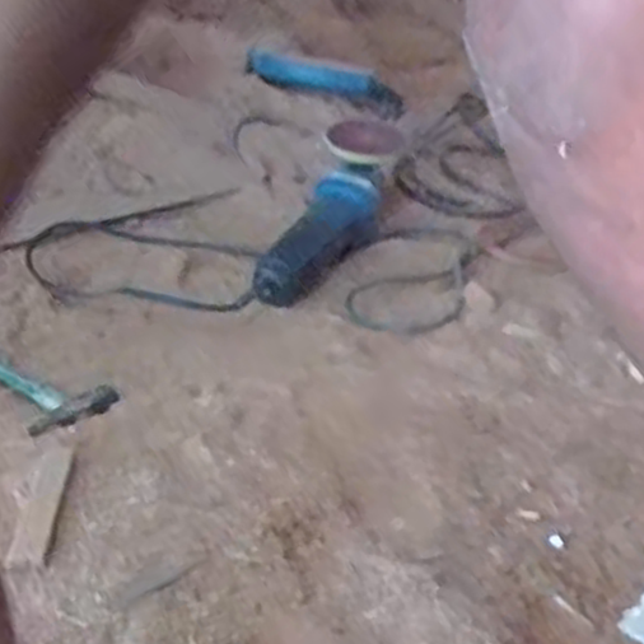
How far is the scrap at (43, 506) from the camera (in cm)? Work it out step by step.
Endpoints: (60, 445), (22, 567)
True size ≈ 9.1 cm
Size in pixels = √((60 − 22)² + (567 − 445)²) = 128 px
Focal length ≈ 980 px
Distance = focal length × true size ÷ size in pixels = 980 × 9.1 ÷ 128 = 69.7 cm
